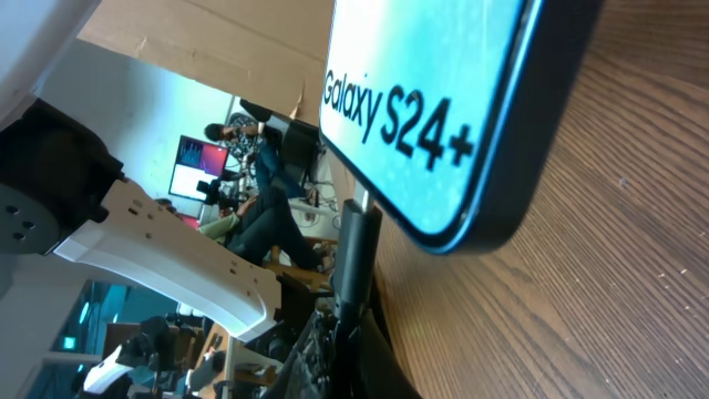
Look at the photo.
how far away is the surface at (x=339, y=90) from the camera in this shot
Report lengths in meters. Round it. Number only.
0.1
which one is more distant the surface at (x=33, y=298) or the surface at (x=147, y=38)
surface at (x=33, y=298)
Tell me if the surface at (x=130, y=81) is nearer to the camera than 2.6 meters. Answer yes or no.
No.
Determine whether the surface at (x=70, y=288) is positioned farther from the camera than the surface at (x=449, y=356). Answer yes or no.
Yes.
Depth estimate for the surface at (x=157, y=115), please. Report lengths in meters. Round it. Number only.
3.6
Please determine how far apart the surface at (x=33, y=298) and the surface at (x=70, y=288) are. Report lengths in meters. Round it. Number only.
0.3
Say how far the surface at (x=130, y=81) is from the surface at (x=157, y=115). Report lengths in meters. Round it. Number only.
0.4
